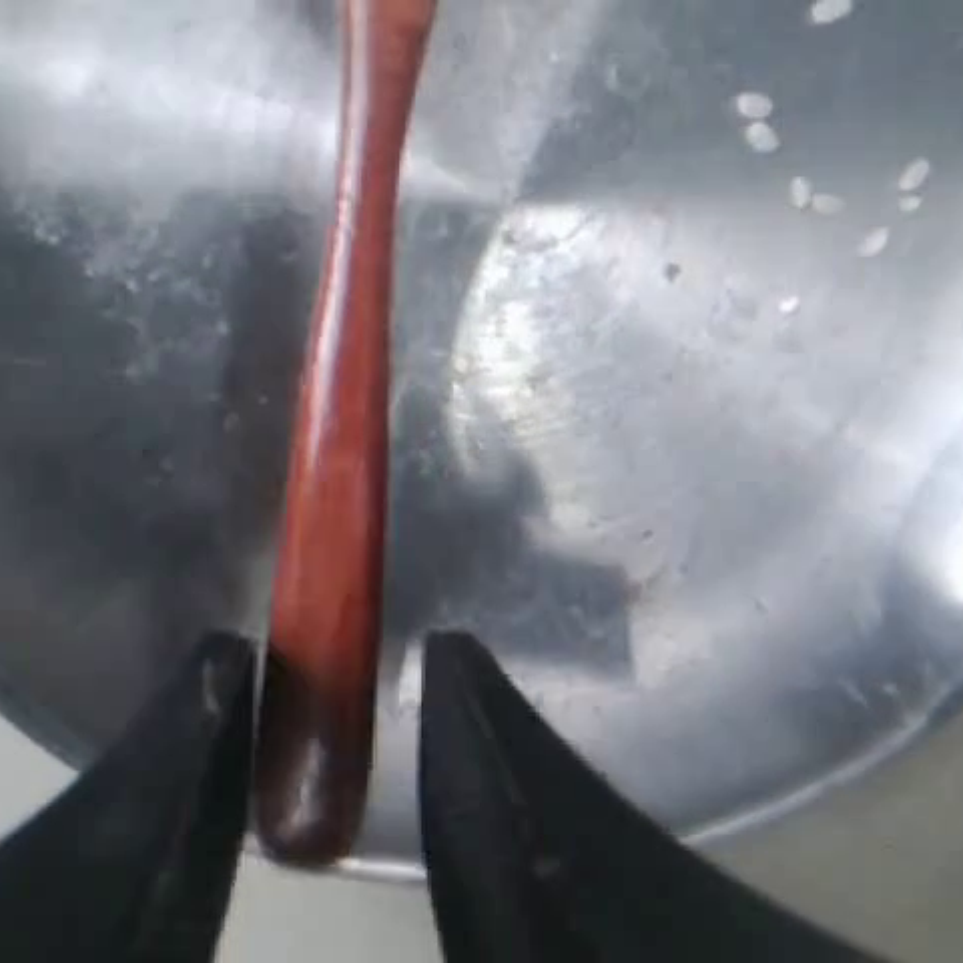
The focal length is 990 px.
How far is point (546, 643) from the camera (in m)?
0.159
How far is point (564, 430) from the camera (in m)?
0.152
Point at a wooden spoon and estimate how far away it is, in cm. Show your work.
Location: (326, 602)
Edges: (295, 427), (385, 434)
Apparent size = √((385 - 295)² + (434 - 427)²) = 90 px
True size ≈ 1.0 cm
Depth = focal length × true size / apparent size = 990 × 1.0 / 90 = 11.0 cm
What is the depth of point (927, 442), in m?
0.154
